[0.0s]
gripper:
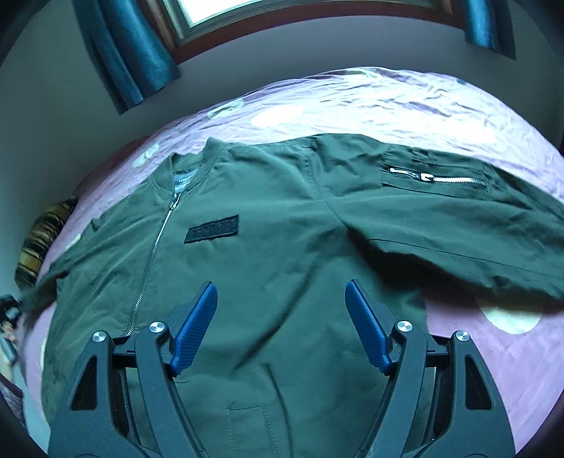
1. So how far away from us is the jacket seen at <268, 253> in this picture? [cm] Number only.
18.9
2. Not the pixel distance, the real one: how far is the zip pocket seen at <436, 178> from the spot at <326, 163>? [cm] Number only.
12.7
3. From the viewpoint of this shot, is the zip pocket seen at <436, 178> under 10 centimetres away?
No.
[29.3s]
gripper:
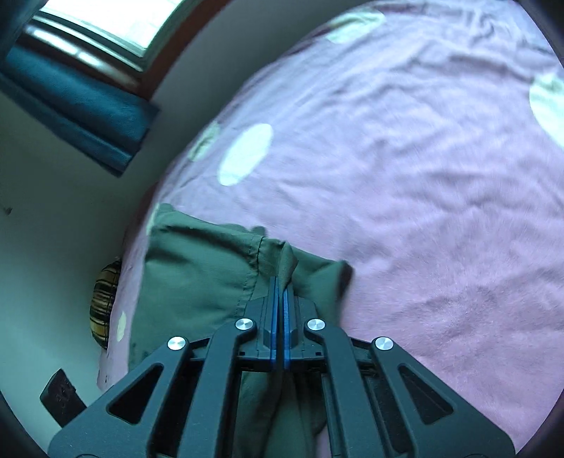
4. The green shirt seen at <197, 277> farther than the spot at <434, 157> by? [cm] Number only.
6.8
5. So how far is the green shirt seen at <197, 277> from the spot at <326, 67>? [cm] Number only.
26.5
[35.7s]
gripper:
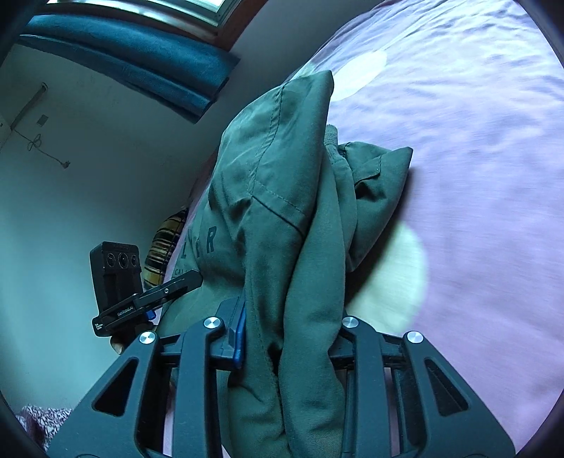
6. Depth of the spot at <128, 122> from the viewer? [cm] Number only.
96.0
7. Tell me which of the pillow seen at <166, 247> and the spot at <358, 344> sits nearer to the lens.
spot at <358, 344>
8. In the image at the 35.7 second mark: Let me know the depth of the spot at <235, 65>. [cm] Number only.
59.9
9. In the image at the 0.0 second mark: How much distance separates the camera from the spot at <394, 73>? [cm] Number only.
39.8
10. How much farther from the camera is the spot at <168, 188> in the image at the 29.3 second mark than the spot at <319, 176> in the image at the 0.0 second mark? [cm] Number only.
25.6
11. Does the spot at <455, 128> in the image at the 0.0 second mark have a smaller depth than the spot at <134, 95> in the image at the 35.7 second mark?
Yes.
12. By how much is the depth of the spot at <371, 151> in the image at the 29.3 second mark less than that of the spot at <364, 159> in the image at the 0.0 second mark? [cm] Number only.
10.0
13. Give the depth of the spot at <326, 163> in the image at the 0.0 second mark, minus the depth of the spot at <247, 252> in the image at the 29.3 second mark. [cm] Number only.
9.4
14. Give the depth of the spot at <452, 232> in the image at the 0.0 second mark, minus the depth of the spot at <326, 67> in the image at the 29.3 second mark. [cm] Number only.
-7.6
